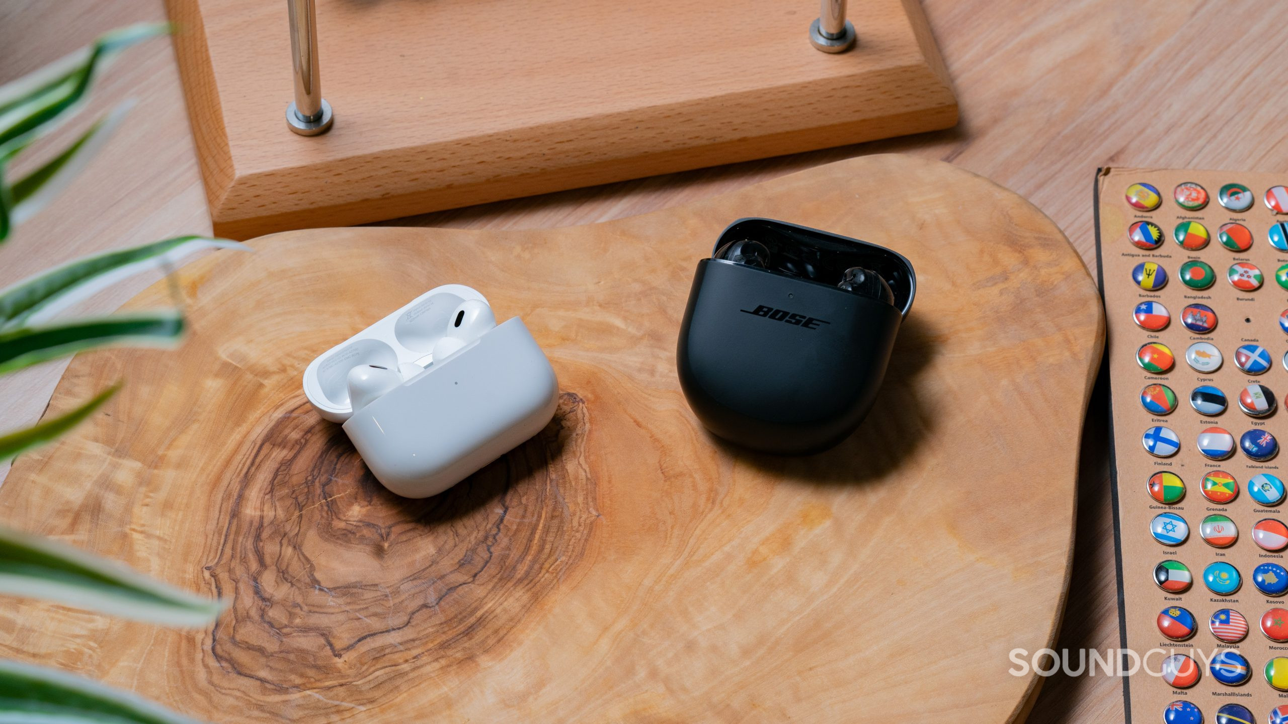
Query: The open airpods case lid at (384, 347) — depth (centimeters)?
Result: 43.3cm
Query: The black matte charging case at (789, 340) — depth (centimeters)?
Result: 41.9cm
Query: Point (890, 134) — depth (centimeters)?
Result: 51.3cm
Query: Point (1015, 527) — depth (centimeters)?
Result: 42.5cm
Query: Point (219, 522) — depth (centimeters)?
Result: 41.9cm
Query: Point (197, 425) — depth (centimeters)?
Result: 43.0cm
